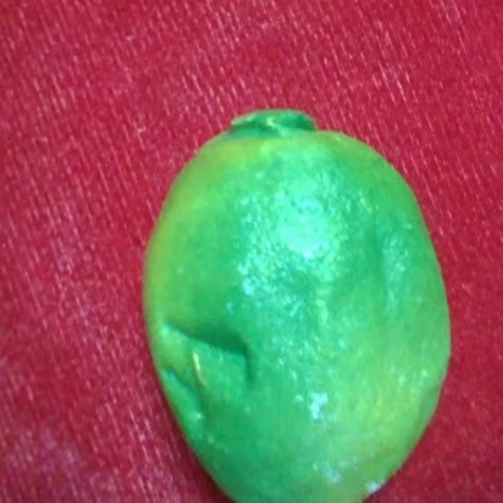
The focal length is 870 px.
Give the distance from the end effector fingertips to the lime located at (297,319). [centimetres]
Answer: approximately 3.5 centimetres
